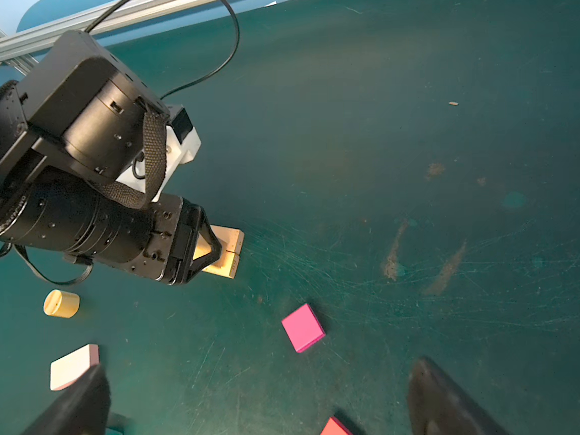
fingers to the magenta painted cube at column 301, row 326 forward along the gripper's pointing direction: 17.1 cm
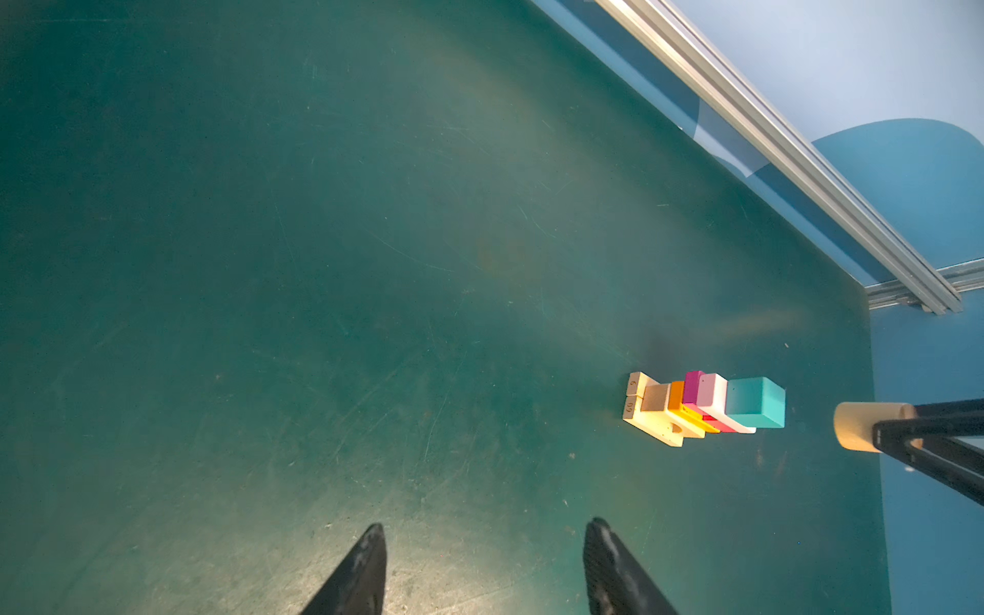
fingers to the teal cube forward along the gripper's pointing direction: 15.6 cm
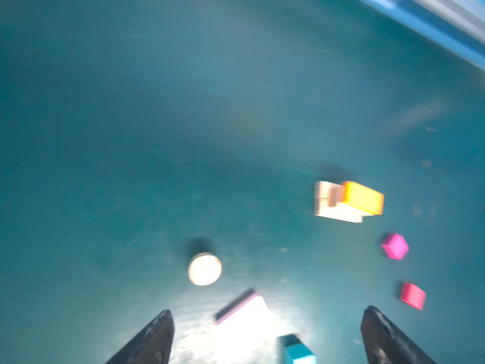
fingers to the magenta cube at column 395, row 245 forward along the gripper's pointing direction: 22.8 cm
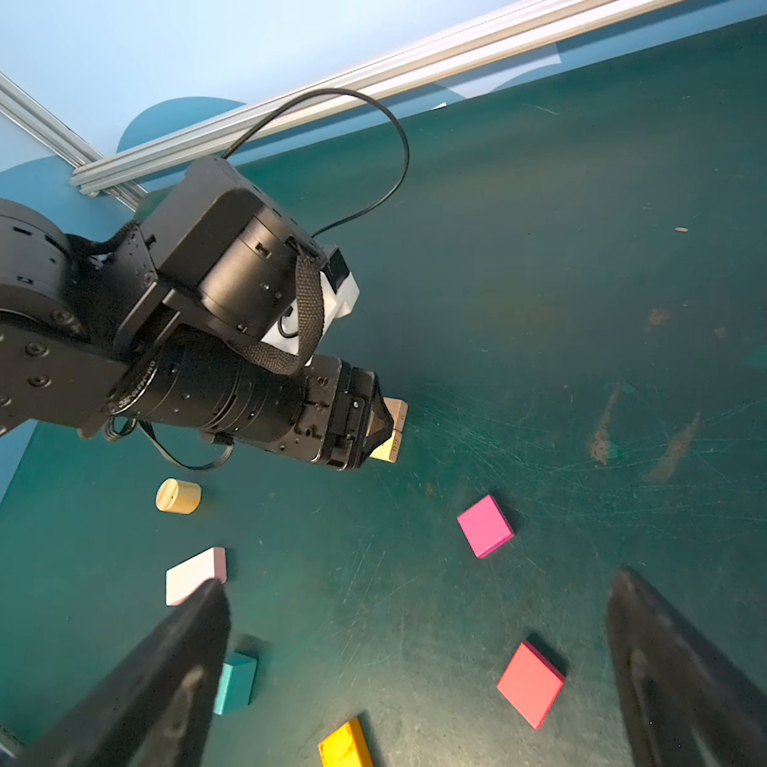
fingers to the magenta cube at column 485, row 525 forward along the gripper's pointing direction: 16.6 cm
